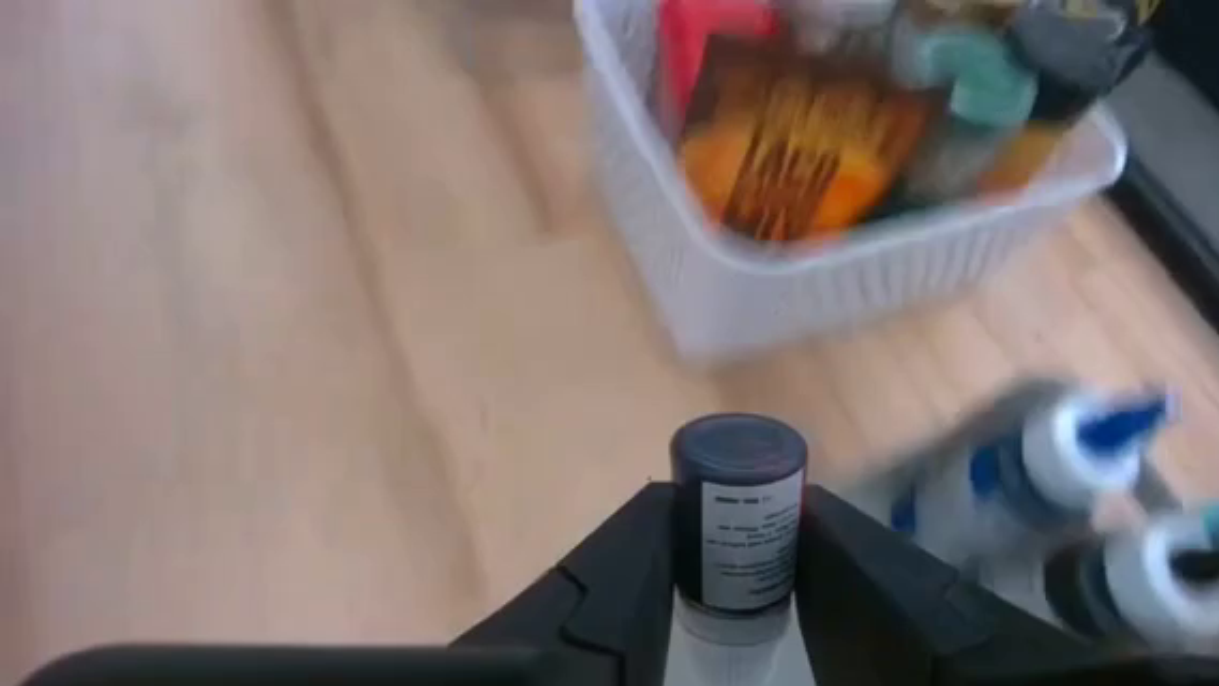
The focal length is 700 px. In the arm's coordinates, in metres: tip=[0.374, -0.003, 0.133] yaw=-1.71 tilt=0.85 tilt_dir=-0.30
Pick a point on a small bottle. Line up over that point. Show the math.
Small bottle: at (738, 504)
Where the gripper would land: (746, 508)
Error right in the picture ≈ -0.007 m
Error up in the picture ≈ -0.006 m
Picture right, in the arm's axes = (cos(yaw), sin(yaw)) = (cos(-1.71), sin(-1.71)) = (-0.139, -0.990)
Picture up, in the arm's axes = (-sin(yaw), cos(yaw)) = (0.990, -0.139)
Move = error right × picture right + error up × picture up = -0.007 × (-0.139, -0.990) + (-0.006) × (0.990, -0.139) = (-0.005, 0.008) m
Target = tip + move = (0.374, -0.003) + (-0.005, 0.008) = (0.369, 0.005) m
Length of the move = √((-0.005)² + 0.008²) = 0.009 m
Lined up before the move (within 0.02 m)? 0.009 < 0.02, so yes
